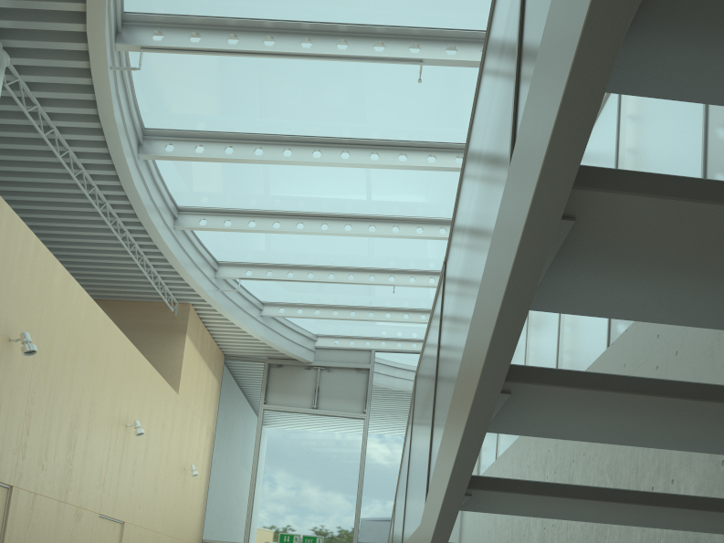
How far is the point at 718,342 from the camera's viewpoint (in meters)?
4.02

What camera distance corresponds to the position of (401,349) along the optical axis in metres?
15.0

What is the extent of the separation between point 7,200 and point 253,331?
473 centimetres

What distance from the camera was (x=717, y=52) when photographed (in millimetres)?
1155

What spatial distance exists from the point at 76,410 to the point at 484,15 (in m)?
5.13

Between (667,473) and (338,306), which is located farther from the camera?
(338,306)

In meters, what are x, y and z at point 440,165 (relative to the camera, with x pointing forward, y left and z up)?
(8.70, -0.83, 1.06)

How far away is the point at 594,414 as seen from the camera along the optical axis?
1748 mm

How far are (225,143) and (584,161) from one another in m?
3.66

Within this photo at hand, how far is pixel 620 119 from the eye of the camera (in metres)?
6.88

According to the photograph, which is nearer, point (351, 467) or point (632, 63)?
point (632, 63)

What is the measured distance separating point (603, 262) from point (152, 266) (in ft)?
32.7

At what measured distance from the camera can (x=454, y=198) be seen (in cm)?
979

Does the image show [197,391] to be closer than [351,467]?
Yes

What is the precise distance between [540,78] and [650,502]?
1244mm

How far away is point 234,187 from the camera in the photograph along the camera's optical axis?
32.1 feet

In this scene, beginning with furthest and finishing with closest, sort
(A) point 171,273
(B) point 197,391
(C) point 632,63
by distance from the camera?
(B) point 197,391
(A) point 171,273
(C) point 632,63

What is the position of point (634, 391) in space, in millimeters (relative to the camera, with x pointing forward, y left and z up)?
(1573, -564, -238)

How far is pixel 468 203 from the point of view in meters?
2.33

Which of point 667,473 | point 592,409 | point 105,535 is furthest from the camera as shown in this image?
point 105,535

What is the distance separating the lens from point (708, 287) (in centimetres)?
145

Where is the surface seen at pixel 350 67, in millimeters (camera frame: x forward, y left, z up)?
(7613, 91, 1735)

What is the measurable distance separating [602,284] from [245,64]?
6.57m
